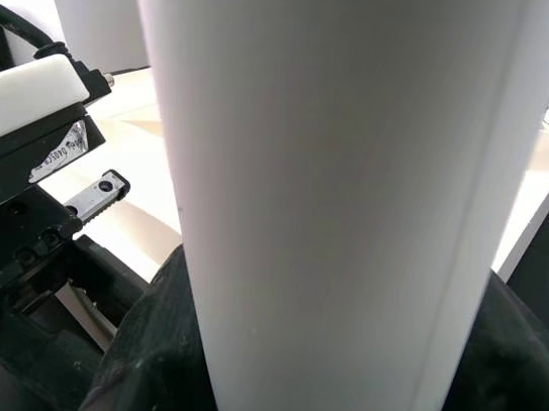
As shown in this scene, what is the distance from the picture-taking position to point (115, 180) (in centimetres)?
16.0

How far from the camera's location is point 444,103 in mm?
46

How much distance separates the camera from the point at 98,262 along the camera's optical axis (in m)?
0.160

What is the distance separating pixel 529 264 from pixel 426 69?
31.0 centimetres

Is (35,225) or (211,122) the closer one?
(211,122)

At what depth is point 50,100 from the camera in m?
0.106

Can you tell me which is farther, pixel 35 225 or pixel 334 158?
pixel 35 225

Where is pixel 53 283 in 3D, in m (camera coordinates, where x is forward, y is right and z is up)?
(0.157, -0.086, -0.030)

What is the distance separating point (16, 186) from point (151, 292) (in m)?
0.064

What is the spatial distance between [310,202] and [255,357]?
23mm

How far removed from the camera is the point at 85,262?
160mm

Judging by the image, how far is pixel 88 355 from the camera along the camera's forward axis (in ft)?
0.445

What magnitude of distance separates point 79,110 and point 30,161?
0.020 metres

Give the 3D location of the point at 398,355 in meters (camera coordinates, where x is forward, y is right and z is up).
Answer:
(0.055, 0.017, -0.020)

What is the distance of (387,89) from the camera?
0.148 ft

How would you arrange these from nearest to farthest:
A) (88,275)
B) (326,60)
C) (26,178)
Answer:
(326,60) < (26,178) < (88,275)

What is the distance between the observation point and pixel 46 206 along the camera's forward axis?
5.15 inches

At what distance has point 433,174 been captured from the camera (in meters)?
0.050

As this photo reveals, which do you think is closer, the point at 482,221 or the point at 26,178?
the point at 482,221

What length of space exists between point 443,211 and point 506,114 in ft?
0.046

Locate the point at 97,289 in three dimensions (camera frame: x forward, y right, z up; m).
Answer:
(0.164, -0.071, -0.034)

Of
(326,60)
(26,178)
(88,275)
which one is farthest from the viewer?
(88,275)
